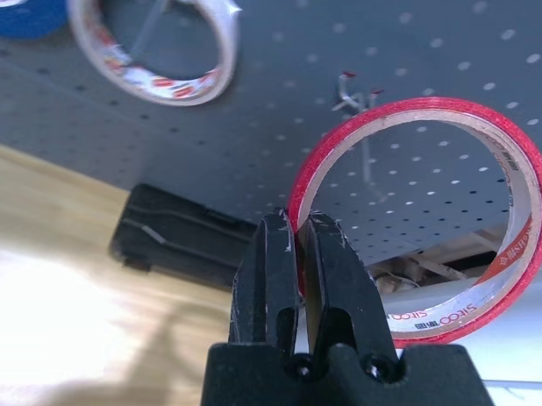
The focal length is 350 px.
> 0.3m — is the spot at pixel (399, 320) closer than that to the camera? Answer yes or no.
Yes.
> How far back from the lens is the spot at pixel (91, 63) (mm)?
Depth: 233mm.
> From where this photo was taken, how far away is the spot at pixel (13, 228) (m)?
I'd estimate 0.322m.
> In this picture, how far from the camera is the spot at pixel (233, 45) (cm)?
Depth: 19.7cm.
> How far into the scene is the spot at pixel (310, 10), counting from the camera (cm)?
Looks like 18.6cm.
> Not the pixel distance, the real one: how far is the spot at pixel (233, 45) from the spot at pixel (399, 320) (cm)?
Around 16.6cm.
